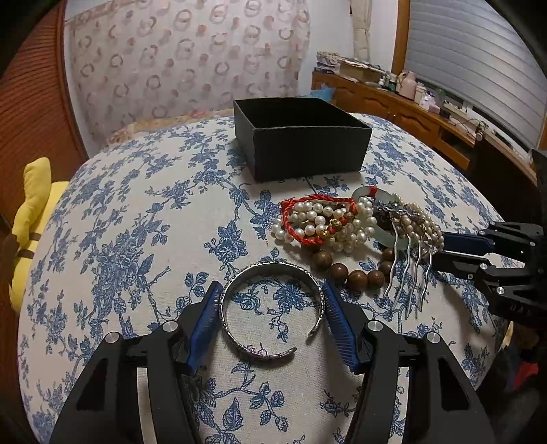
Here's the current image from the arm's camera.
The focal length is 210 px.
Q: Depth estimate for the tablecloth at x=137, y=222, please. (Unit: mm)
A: Estimated at 164 millimeters.
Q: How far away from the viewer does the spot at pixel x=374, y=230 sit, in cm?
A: I'd estimate 14.2 centimeters.
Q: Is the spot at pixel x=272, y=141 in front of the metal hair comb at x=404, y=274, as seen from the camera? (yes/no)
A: No.
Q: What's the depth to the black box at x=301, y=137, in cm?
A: Around 17.4 centimeters.
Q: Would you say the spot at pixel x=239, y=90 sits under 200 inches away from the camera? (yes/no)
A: Yes.
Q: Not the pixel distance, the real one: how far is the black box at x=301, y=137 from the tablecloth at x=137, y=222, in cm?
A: Around 16.8 centimeters.
